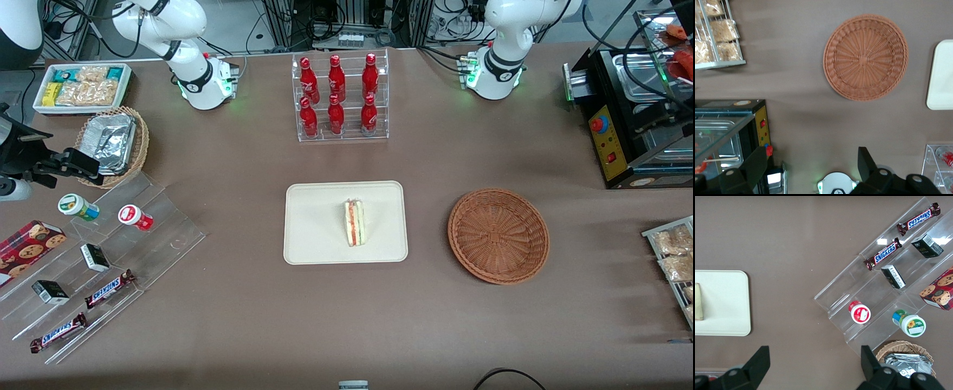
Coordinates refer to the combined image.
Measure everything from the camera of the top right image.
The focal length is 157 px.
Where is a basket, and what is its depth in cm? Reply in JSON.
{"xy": [865, 56], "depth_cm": 57.9}
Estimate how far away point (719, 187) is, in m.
0.09
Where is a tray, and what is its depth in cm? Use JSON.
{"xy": [941, 77], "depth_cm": 60.2}
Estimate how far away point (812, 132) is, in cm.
68.8
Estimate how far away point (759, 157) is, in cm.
13.3
